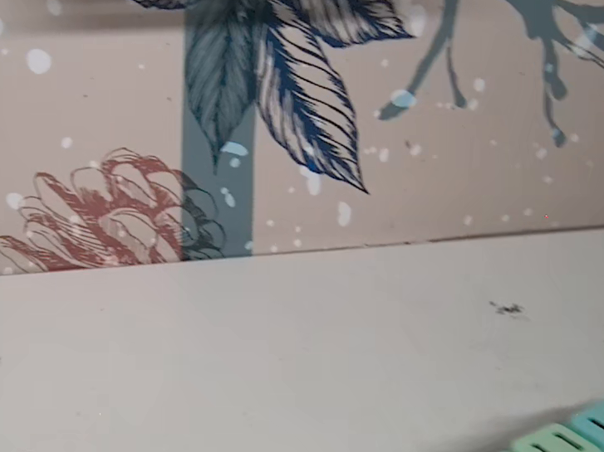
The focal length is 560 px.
viewer distance to the spot at column 576, row 80 (millimeters):
794
camera depth of the spot at column 128, row 121 (millimeters):
594
camera depth of the spot at column 63, row 297 (millimeters):
523
